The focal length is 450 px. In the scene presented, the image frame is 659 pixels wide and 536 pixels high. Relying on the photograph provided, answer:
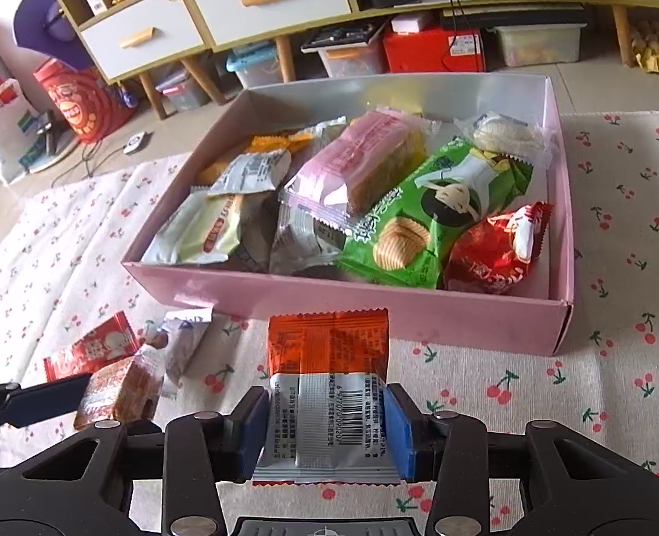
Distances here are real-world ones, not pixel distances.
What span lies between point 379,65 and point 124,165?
73.0cm

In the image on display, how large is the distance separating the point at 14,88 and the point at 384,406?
1821mm

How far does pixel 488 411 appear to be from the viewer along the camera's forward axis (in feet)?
0.61

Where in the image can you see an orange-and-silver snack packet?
[326, 384]

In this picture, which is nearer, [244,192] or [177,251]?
[177,251]

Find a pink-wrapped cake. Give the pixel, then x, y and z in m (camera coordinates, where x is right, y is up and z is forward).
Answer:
(362, 161), at (0.018, 0.058, 0.240)

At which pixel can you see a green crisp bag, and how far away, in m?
[432,227], 0.211 m

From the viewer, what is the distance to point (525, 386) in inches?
7.45

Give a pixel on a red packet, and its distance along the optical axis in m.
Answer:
(498,248), 0.199 m

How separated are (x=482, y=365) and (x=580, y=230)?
104 millimetres

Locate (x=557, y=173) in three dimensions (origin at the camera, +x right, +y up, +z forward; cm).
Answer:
(12.6, 5.3, 22.4)

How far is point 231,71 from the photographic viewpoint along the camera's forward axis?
1.07 metres

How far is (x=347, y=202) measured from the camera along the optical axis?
22.9 centimetres

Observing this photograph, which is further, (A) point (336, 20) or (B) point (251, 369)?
(A) point (336, 20)

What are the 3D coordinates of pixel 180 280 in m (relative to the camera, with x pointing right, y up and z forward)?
(-0.083, -0.006, 0.243)

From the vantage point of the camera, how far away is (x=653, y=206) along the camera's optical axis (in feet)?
0.74

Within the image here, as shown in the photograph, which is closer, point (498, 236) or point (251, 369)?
point (498, 236)

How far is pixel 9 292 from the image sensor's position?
1.209 ft

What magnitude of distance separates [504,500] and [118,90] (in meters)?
1.53

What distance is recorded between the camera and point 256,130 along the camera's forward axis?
0.37 m

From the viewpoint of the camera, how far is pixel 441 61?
92.4 centimetres
